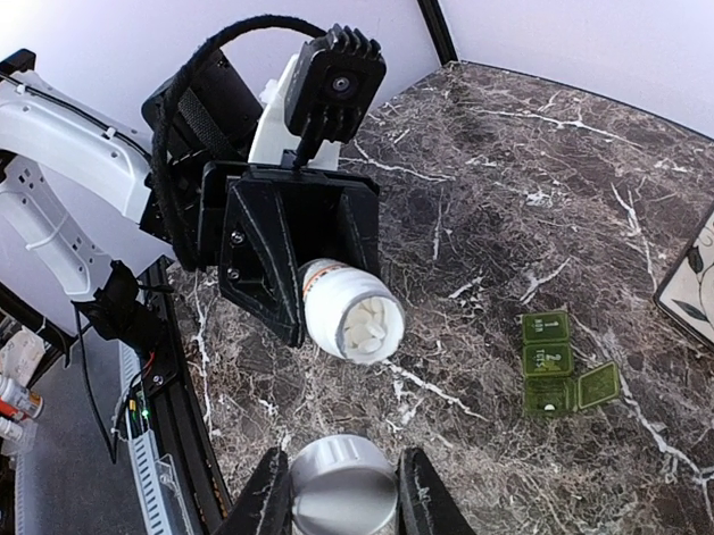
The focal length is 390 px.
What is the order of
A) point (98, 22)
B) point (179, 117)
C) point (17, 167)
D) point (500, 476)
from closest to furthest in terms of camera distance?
point (179, 117), point (500, 476), point (17, 167), point (98, 22)

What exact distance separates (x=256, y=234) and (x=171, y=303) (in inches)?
19.10

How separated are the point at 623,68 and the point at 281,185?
21.73 inches

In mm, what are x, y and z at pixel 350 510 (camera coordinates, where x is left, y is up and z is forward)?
(1, -60, 84)

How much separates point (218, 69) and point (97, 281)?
0.332 meters

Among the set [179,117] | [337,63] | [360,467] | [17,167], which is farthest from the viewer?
[17,167]

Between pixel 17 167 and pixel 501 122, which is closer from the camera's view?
pixel 17 167

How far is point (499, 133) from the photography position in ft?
1.670

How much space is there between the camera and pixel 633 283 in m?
0.301

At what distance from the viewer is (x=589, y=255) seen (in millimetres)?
340

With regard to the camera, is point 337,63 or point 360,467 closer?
point 360,467

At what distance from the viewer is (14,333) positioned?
65.3cm

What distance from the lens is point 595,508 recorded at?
0.687ft

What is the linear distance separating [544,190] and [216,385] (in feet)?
1.470

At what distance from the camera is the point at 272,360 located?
421 millimetres

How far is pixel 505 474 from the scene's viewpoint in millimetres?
256

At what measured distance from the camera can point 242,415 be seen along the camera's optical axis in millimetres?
388

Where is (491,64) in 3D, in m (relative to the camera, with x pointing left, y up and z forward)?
(-0.270, 0.402, 0.671)

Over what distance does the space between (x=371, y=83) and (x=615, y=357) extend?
0.285m

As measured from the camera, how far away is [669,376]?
0.239 meters

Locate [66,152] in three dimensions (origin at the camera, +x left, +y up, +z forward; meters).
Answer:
(0.235, 0.094, 0.245)

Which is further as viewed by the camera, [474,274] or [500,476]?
[474,274]

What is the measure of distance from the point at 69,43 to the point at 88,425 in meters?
0.600
